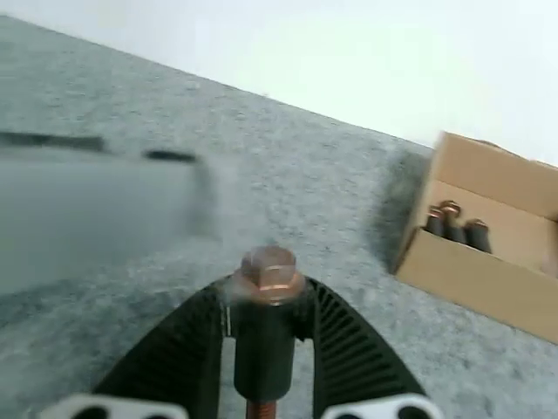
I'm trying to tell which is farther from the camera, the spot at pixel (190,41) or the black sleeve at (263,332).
the spot at pixel (190,41)
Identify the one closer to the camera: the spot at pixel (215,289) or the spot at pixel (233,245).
the spot at pixel (215,289)
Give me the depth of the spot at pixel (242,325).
10.4 centimeters
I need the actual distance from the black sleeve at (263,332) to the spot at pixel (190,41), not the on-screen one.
44.8 centimeters
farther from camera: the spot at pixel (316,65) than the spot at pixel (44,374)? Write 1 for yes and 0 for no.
1
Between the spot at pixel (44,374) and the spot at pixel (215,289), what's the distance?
14.0 centimeters
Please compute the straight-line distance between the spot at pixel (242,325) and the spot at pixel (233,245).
17.3 centimeters
